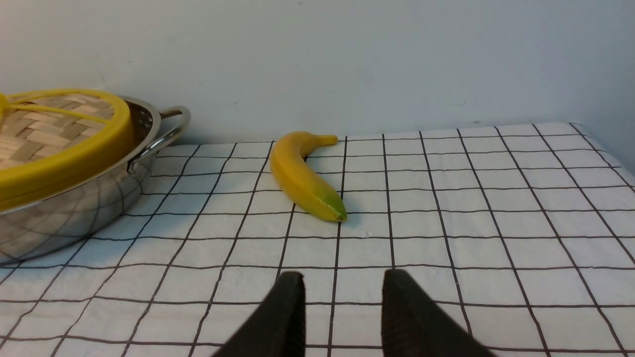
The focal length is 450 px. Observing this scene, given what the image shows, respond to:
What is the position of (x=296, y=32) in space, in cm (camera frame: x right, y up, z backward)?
(-3.5, 18.0, -52.7)

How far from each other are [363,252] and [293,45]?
274 millimetres

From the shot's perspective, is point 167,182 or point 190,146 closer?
point 167,182

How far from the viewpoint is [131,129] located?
18.58 inches

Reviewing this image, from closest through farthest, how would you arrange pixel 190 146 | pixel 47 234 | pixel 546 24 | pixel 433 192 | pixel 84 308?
pixel 84 308, pixel 47 234, pixel 433 192, pixel 546 24, pixel 190 146

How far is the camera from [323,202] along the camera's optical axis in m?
0.434

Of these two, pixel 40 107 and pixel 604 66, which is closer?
pixel 40 107

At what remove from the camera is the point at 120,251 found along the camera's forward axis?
1.409 feet

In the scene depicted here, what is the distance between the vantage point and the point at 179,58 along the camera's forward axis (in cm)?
54.9

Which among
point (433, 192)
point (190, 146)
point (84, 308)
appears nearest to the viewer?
point (84, 308)

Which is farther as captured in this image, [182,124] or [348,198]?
[182,124]

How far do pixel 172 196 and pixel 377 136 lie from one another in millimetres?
270

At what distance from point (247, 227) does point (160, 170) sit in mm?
186

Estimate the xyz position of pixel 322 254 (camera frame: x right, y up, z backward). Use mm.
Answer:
(-4, -60, -402)

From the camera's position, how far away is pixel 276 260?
1.314ft

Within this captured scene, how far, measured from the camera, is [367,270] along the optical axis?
379mm

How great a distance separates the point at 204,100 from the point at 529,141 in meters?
0.411

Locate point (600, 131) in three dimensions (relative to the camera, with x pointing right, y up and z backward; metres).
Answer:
(0.362, 0.073, -0.599)

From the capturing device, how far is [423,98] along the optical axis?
57.5 cm

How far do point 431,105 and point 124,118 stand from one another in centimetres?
36.4

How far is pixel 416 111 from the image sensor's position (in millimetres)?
586

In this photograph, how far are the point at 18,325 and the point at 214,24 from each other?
0.361 m

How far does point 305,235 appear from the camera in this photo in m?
0.429
